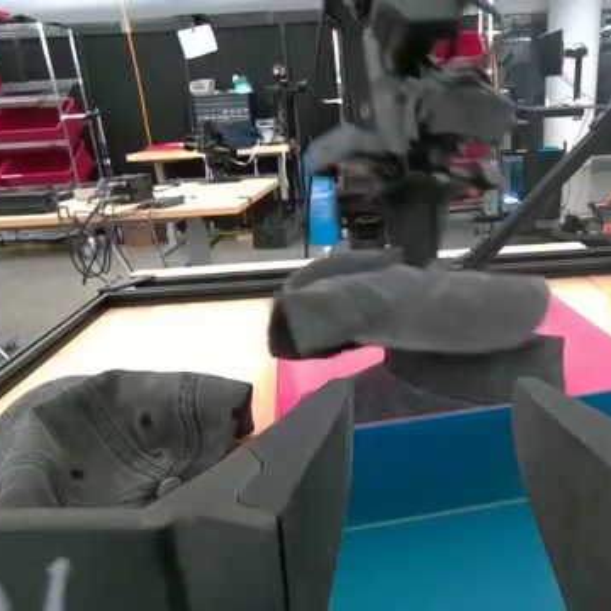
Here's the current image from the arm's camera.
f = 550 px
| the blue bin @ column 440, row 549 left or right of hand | right |
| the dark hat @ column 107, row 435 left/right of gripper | left |
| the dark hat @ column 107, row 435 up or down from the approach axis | down |
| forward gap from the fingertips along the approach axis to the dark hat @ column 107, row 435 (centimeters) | 24.6 |
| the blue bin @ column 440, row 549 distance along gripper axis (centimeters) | 15.2 |
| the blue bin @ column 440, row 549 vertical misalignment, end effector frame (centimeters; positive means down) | 18.0 |
